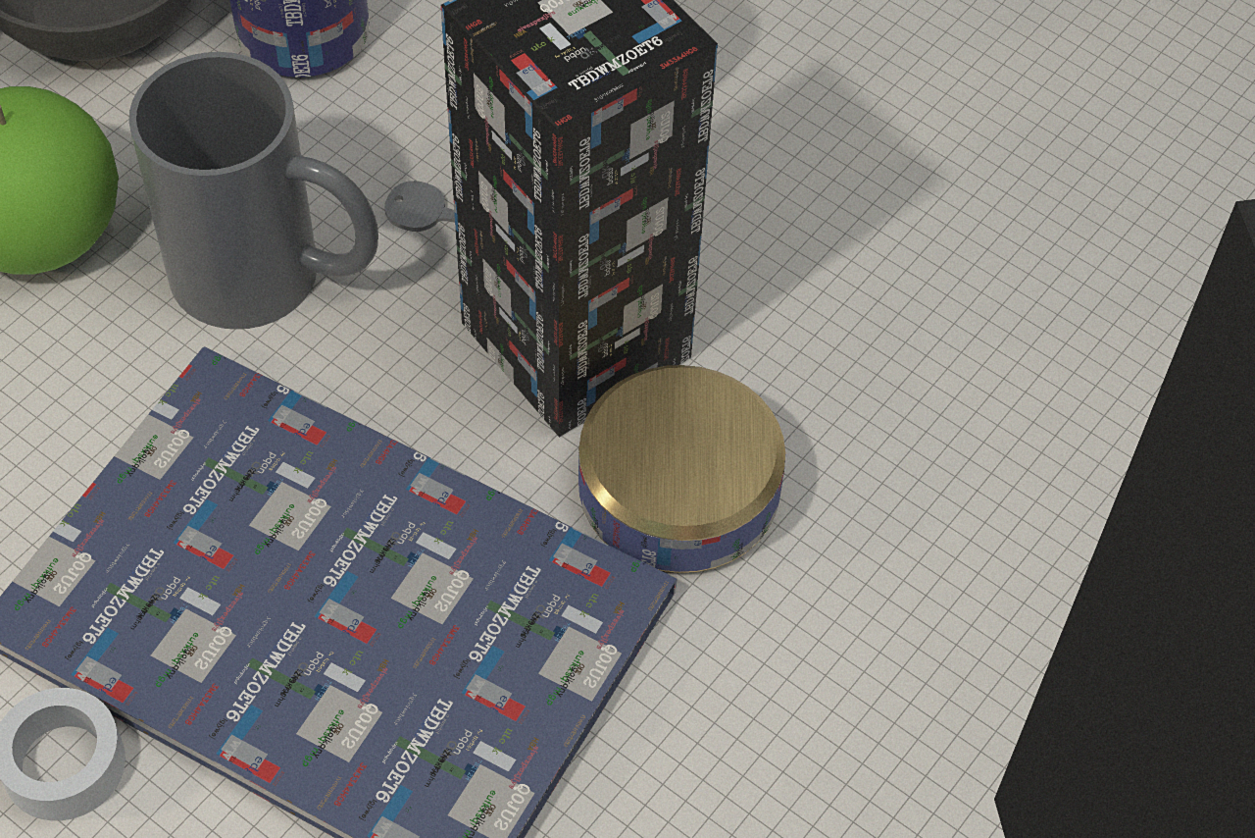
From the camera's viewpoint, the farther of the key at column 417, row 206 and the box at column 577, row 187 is the key.
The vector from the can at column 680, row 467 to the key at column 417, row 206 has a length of 200 mm.
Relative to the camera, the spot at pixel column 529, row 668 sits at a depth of 864 mm.
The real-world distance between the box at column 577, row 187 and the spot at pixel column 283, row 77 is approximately 293 mm.
